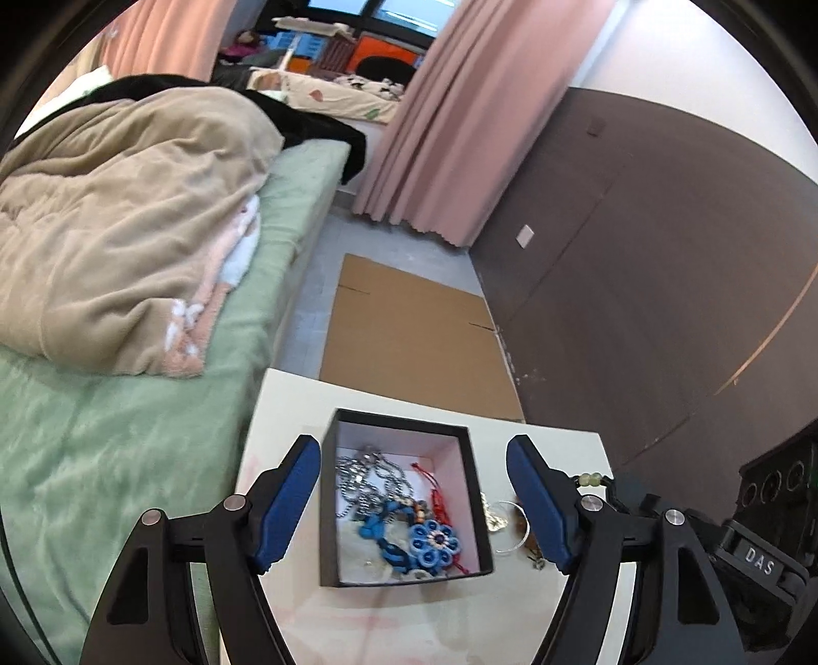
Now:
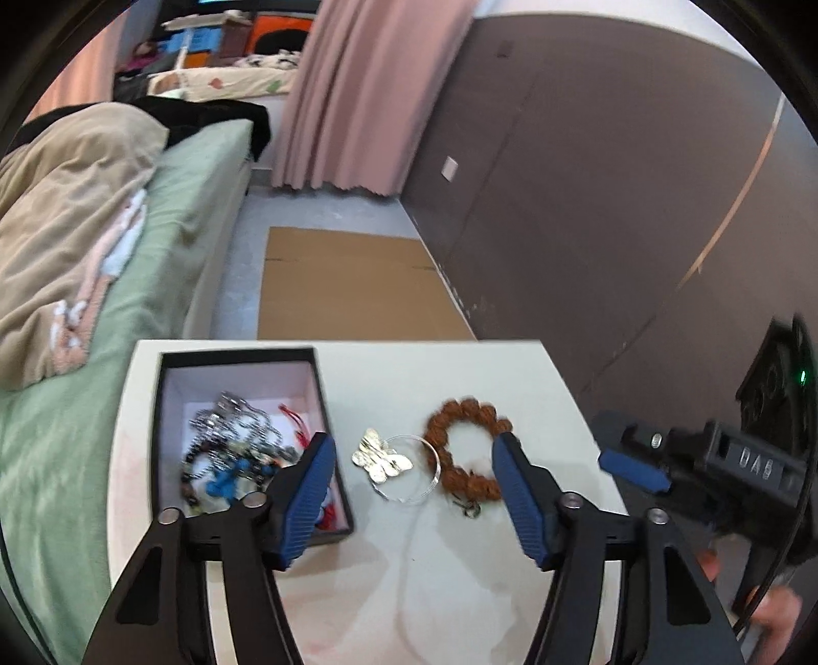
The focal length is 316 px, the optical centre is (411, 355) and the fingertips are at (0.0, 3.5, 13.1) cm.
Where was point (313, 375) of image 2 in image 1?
[459, 449]
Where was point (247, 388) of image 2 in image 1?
[389, 445]
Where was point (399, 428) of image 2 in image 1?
[496, 494]
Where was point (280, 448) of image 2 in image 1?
[414, 500]
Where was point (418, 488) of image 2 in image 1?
[508, 543]
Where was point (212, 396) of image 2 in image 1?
[357, 445]
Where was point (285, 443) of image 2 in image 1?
[416, 496]
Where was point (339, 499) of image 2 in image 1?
[474, 551]
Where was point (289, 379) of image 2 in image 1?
[428, 444]
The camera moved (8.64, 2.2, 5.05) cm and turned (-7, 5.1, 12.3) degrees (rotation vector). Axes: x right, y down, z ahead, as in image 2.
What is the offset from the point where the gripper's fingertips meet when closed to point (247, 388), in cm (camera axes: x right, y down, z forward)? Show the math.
Match in image 1: (389, 445)
Lens distortion: too large to triangulate
Estimated depth ≈ 19.0 cm
Right of the camera ≈ -11.0 cm
Down from the camera ≈ 2.2 cm
Offset = (right, down, depth) − fingertips = (-11.0, 2.2, 19.0) − (0.0, 3.5, 13.1) = (-11.0, -1.3, 5.9) cm
Is that point where the fingertips would close? no
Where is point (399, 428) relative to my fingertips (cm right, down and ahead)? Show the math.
Match in image 1: (496, 494)
Lens distortion: too large to triangulate
Estimated depth ≈ 23.2 cm
Right of the camera = (x − centre x) × depth / focal length = (399 − 411) × 23.2 / 316 = -0.9 cm
Down from the camera = (y − centre y) × depth / focal length = (428 − 355) × 23.2 / 316 = 5.4 cm
Offset = (right, down, depth) − fingertips = (-0.9, 5.4, 23.2) − (0.0, 3.5, 13.1) = (-0.9, 1.9, 10.1) cm
Is that point where the fingertips would close? no
